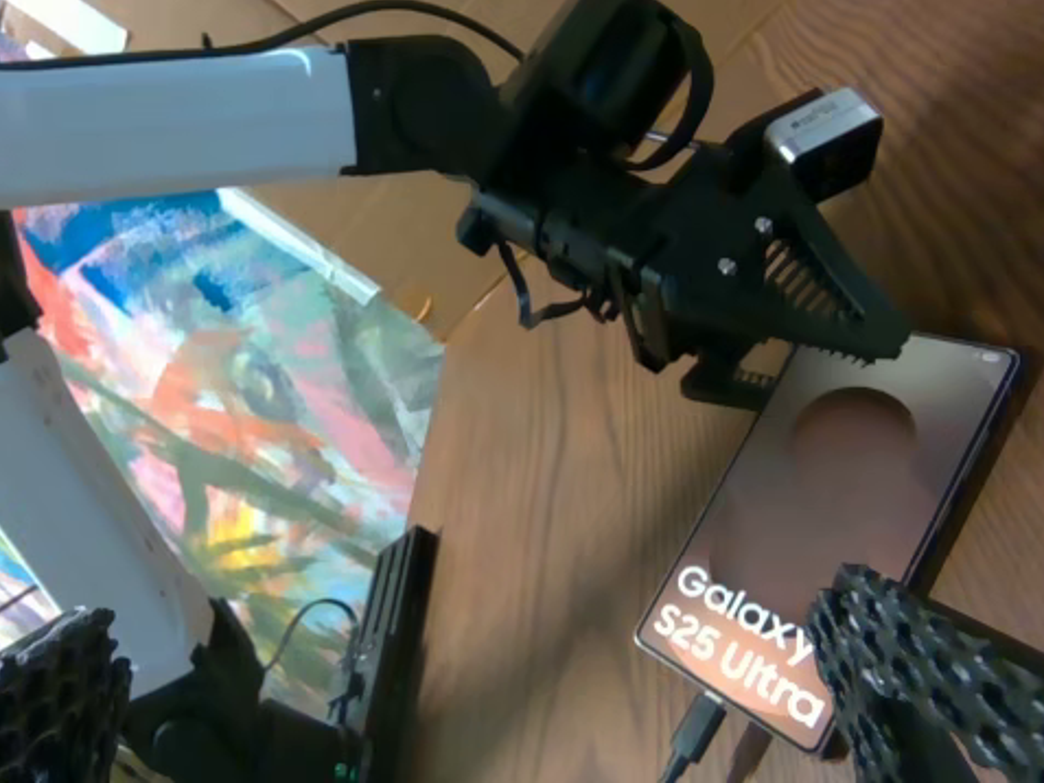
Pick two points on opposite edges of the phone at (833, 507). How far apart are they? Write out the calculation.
Physical span ≈ 16.4 cm
Edges: (725, 700), (929, 338)
Span in pixels = √((929 − 725)² + (700 − 338)²) = 416 px
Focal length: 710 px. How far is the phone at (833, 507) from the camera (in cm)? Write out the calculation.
Distance from the camera = focal length × physical span / span in pixels = 710 × 16.4 / 416 = 28.0 cm
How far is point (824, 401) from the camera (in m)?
0.298
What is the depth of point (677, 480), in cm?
38.5
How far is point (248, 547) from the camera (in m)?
1.292
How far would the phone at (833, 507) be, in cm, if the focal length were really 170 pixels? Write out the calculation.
Distance from the camera = focal length × physical span / span in pixels = 170 × 16.4 / 416 = 6.7 cm
